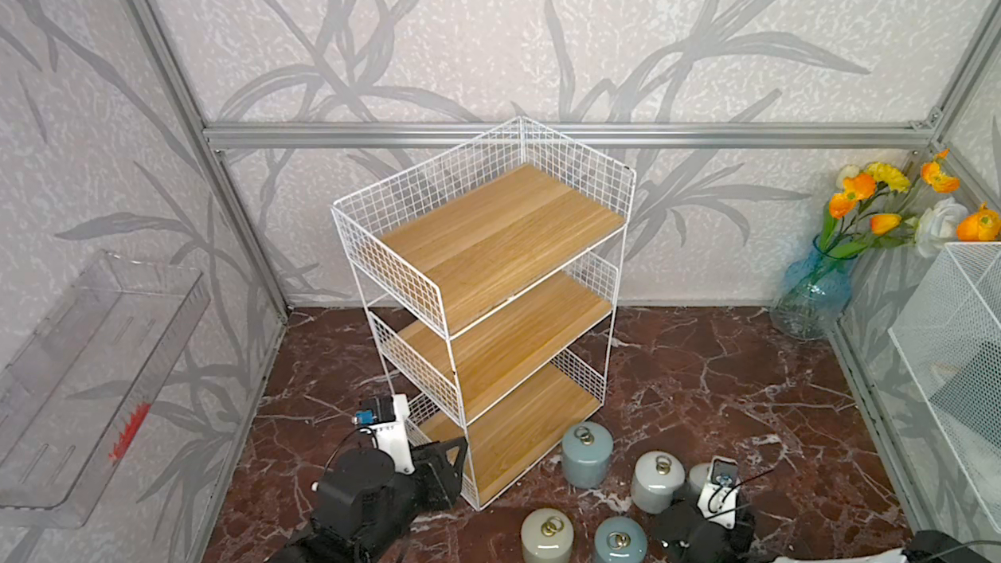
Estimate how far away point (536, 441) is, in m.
1.013
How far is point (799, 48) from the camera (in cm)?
88.3
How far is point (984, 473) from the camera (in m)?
0.750
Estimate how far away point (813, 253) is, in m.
1.079
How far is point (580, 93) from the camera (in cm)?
93.4
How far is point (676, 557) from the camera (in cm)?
70.4
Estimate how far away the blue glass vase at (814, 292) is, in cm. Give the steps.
Real span ≈ 19.9 cm
Endpoints: (792, 337), (837, 246)
Span in pixels = sqrt((837 - 792)^2 + (337 - 246)^2) = 102 px
Focal length ≈ 590 px
Distance from the camera = focal length * real span / span in pixels = 590 * 19.9 / 102 = 115.1 cm
